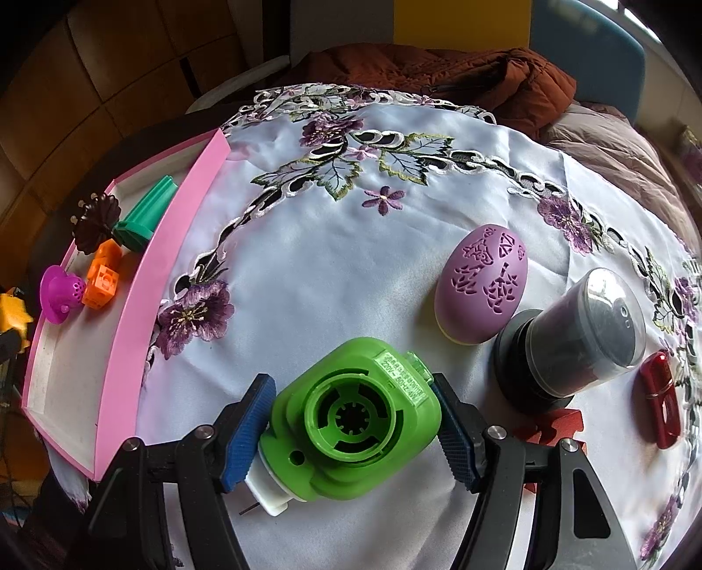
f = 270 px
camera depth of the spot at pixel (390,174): 18.1cm
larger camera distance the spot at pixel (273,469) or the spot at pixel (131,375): The spot at pixel (131,375)
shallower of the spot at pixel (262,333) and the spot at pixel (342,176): The spot at pixel (262,333)
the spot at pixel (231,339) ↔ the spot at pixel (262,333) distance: 1.8cm
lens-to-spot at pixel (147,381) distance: 12.5cm
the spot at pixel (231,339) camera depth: 13.2cm
